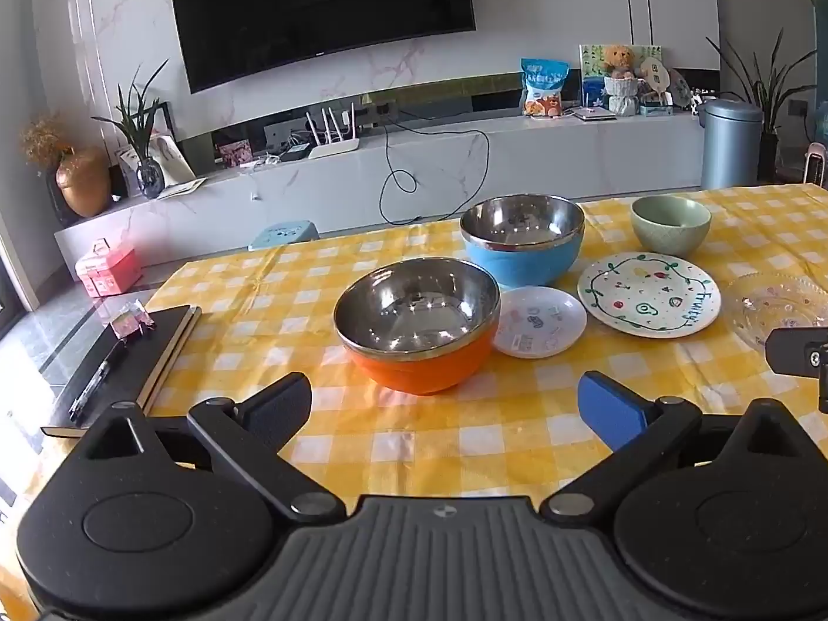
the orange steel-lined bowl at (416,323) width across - 11.9 centimeters.
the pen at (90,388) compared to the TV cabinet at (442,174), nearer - The pen.
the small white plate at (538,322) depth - 38.6 centimeters.
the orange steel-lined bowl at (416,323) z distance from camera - 34.9 centimeters.
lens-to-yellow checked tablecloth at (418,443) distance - 29.1 centimeters.
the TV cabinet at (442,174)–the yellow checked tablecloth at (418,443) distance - 136.1 centimeters.
